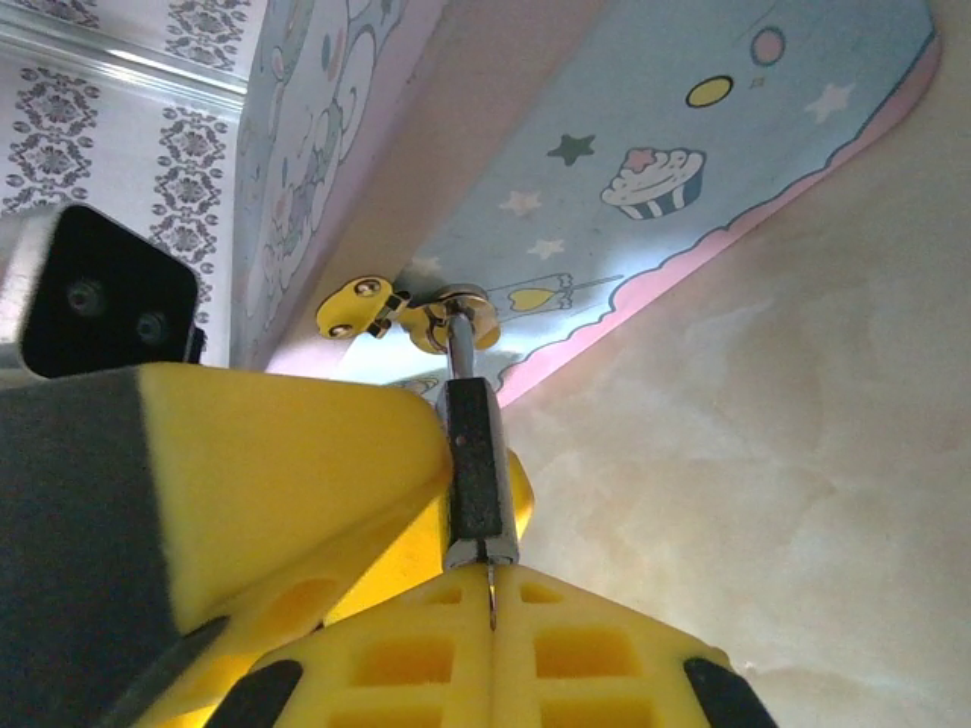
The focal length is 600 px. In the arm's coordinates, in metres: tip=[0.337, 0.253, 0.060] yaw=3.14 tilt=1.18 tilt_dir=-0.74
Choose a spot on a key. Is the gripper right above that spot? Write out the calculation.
Key: at (493, 596)
Where the gripper would land: (489, 595)
Gap right in the picture ≈ 0.014 m
Gap up in the picture ≈ 0.002 m
Picture right, in the arm's axes = (cos(yaw), sin(yaw)) = (cos(3.14), sin(3.14)) = (-1.000, 0.002)
Picture up, in the arm's axes = (-sin(yaw), cos(yaw)) = (-0.002, -1.000)
Move = gap right · picture right + gap up · picture up = 0.014 · (-1.000, 0.002) + 0.002 · (-0.002, -1.000) = (-0.014, -0.002) m
Target = tip + move = (0.337, 0.253) + (-0.014, -0.002) = (0.323, 0.251) m
Length of the move = √((-0.014)² + (-0.002)²) = 0.014 m
Lined up (within 0.02 m)? 0.014 < 0.02, so yes
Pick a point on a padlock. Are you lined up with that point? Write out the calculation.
Padlock: at (474, 470)
Where the gripper would land: (489, 595)
Gap right in the picture ≈ 0.000 m
Gap up in the picture ≈ 0.019 m
Picture right, in the arm's axes = (cos(yaw), sin(yaw)) = (cos(3.14), sin(3.14)) = (-1.000, 0.002)
Picture up, in the arm's axes = (-sin(yaw), cos(yaw)) = (-0.002, -1.000)
Move = gap right · picture right + gap up · picture up = 0.000 · (-1.000, 0.002) + 0.019 · (-0.002, -1.000) = (0.000, -0.019) m
Target = tip + move = (0.337, 0.253) + (0.000, -0.019) = (0.337, 0.234) m
Length of the move = √(0.000² + (-0.019)²) = 0.019 m
Lined up (within 0.02 m)? 0.019 < 0.02, so yes
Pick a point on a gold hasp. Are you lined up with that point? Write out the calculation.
Gold hasp: at (357, 304)
Where the gripper would land: (489, 595)
Gap right in the picture ≈ -0.009 m
Gap up in the picture ≈ 0.048 m
Picture right, in the arm's axes = (cos(yaw), sin(yaw)) = (cos(3.14), sin(3.14)) = (-1.000, 0.002)
Picture up, in the arm's axes = (-sin(yaw), cos(yaw)) = (-0.002, -1.000)
Move = gap right · picture right + gap up · picture up = -0.009 · (-1.000, 0.002) + 0.048 · (-0.002, -1.000) = (0.009, -0.048) m
Target = tip + move = (0.337, 0.253) + (0.009, -0.048) = (0.346, 0.205) m
Length of the move = √(0.009² + (-0.048)²) = 0.049 m
Lined up (within 0.02 m)? 0.049 ≥ 0.02, so no
